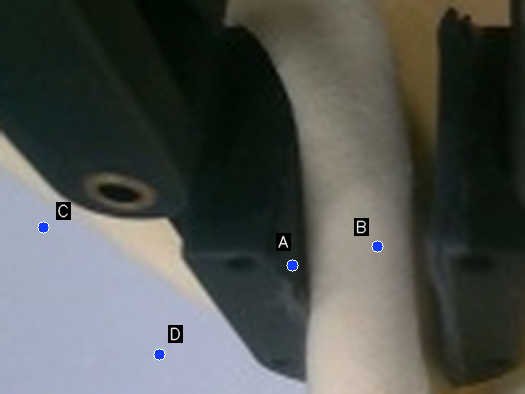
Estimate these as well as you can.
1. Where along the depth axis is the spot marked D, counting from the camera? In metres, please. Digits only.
0.225
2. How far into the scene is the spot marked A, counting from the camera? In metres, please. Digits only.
0.096
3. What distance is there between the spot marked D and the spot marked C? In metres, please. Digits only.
0.042
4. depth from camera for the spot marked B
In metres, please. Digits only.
0.097
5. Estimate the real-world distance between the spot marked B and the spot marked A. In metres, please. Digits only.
0.010
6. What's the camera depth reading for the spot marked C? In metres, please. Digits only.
0.223
